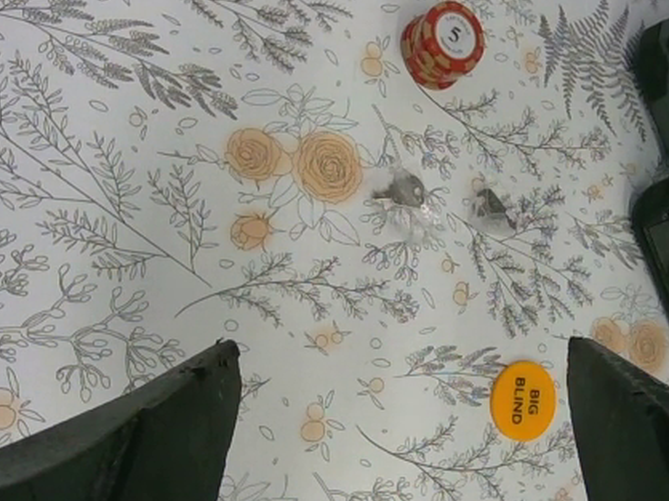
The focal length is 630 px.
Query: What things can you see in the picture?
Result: A stack of red poker chips, a yellow-orange big blind button, two small clear plastic-like pieces with dark parts, dark objects at the right edge and black gripper fingers, over a floral-patterned surface.
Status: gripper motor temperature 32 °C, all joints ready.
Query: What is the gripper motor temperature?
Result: 32 °C
Query: What's the distance from my viewpoint to the spot at pixel (47, 92)? Give it in centimeters. Answer in JSON.
Result: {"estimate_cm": 29.5}
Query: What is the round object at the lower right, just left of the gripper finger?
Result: A big blind button
Query: What's the z-distance of the floral worktop at (80, 212) from the camera? Give it in centimeters. Answer in JSON.
Result: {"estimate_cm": 29.5}
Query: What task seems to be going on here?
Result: The gripper seems to be picking up or sorting small items, including poker pieces, on a table.
